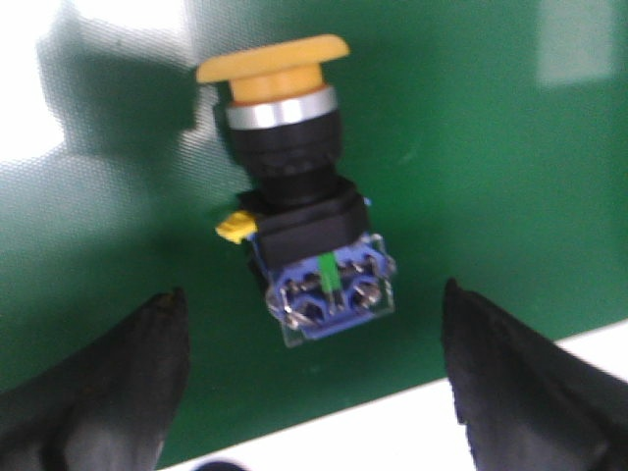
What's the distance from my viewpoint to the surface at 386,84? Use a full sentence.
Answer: Relative to the camera, the surface at 386,84 sits at a depth of 6.1 inches.
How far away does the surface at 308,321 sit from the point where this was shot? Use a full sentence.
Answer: The scene depth at the surface at 308,321 is 5.6 inches.
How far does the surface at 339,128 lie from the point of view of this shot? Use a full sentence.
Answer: Relative to the camera, the surface at 339,128 sits at a depth of 5.1 inches.
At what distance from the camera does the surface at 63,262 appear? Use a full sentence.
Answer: In this image, the depth of the surface at 63,262 is roughly 5.5 inches.
